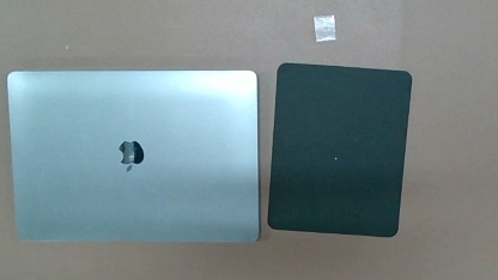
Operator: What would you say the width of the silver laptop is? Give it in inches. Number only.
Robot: 8
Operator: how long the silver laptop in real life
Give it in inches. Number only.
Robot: 12
